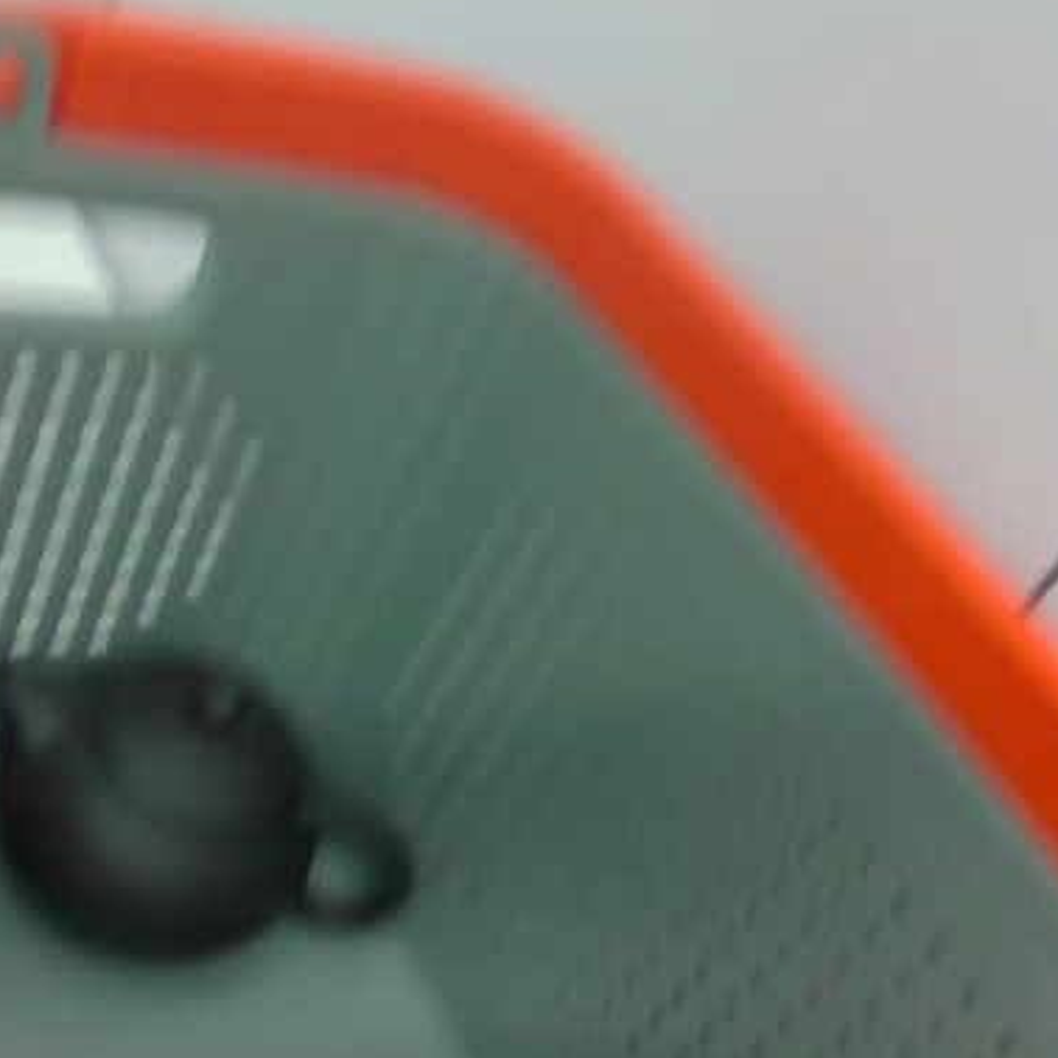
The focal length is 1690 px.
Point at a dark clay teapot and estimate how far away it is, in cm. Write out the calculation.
Position in the image: (160, 810)
Edge pixels: (191, 662), (208, 953)
Span in the image = sqrt((208 - 191)^2 + (953 - 662)^2) = 291 px
True span ≈ 7.4 cm
Depth = focal length * true span / span in the image = 1690 * 7.4 / 291 = 43.0 cm
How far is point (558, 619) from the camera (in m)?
0.39
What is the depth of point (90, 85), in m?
0.32
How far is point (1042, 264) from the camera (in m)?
0.39
